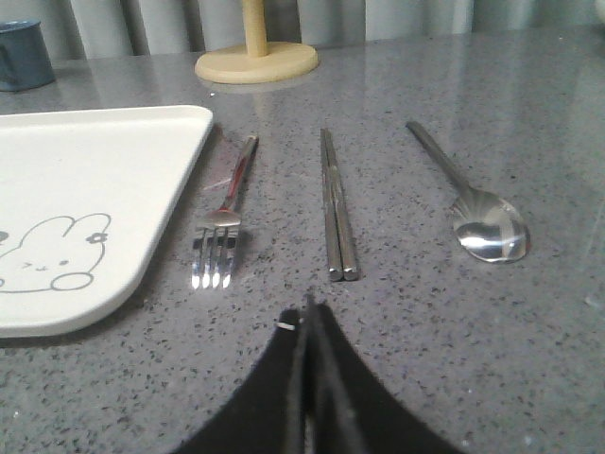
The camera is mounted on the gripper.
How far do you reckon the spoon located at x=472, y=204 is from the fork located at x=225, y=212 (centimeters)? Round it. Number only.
14
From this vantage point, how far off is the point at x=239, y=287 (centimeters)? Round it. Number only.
22
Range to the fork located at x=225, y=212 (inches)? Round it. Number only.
10
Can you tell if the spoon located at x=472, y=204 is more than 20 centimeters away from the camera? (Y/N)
Y
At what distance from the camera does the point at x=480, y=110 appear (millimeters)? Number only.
394
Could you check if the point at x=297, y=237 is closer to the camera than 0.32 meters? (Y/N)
Y
